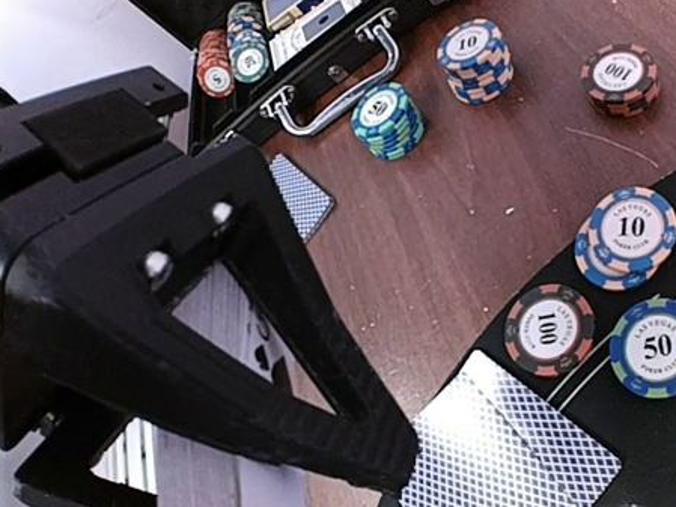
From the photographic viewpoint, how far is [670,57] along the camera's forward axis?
214 millimetres

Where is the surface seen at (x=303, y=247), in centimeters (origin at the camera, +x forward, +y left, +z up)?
(10.9, 0.7, 0.1)

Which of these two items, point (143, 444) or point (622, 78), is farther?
point (143, 444)

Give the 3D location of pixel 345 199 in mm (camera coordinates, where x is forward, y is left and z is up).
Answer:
(325, -5, 34)

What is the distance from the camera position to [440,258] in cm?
26.0

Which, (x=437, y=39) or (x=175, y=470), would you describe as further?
(x=437, y=39)

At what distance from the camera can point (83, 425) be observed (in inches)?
4.86

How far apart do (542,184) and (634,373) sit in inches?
4.21

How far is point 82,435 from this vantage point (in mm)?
121

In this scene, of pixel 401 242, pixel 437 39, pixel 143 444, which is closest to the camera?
pixel 401 242

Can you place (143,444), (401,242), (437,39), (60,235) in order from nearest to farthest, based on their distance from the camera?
1. (60,235)
2. (401,242)
3. (437,39)
4. (143,444)

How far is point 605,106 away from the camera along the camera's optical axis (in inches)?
8.70

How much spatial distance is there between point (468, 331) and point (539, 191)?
78 millimetres

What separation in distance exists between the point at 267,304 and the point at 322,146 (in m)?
0.268

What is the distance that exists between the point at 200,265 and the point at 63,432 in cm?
6.9

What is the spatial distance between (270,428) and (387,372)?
0.181m

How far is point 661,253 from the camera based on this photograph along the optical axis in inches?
7.03

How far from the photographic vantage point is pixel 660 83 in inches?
8.40

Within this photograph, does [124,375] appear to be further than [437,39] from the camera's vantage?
No

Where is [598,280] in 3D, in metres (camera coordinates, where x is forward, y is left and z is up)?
(0.196, -0.109, -0.011)

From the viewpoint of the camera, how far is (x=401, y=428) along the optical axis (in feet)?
0.330

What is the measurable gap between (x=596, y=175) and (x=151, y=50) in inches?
21.28

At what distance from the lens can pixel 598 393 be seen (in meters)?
0.180
